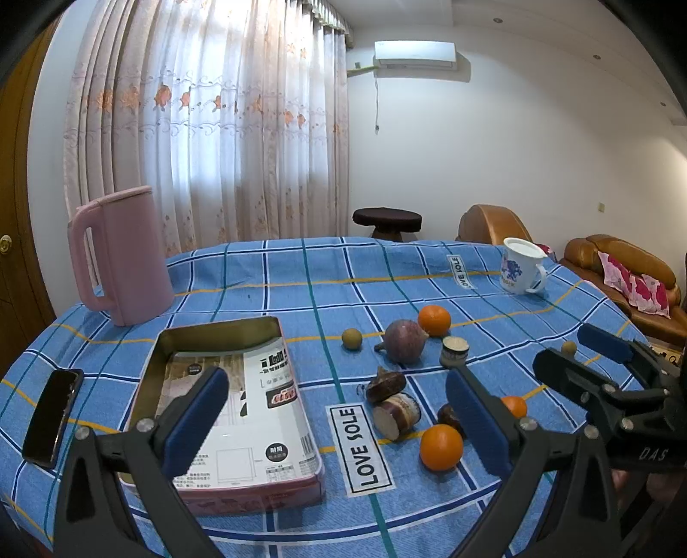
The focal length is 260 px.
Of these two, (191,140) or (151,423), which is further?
(191,140)

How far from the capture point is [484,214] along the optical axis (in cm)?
134.1

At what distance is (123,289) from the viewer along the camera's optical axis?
0.314m

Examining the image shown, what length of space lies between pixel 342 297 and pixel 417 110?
251.8 centimetres

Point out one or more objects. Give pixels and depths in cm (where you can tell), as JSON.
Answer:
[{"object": "pink jug", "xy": [122, 257], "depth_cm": 30.1}, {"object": "stool", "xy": [386, 221], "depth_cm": 207.4}, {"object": "pink metal tin", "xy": [226, 413]}, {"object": "black phone", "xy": [51, 416]}]

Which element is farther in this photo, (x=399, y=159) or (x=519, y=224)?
(x=399, y=159)

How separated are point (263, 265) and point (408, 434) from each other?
1.256 ft

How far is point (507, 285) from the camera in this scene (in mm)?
471

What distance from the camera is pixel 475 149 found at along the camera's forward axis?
1977 mm

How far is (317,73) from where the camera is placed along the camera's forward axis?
159.1 cm

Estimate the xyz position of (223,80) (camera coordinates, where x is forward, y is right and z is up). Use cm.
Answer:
(91.1, -57.2, 108.4)

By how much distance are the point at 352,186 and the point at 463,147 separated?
3.985 feet

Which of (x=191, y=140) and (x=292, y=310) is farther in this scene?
(x=191, y=140)

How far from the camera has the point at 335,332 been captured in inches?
13.62

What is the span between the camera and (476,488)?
0.468ft

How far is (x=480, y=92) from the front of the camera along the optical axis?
167.9 cm

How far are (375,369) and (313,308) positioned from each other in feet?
0.506

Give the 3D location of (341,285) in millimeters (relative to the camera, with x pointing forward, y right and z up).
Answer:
(468, 10, 14)
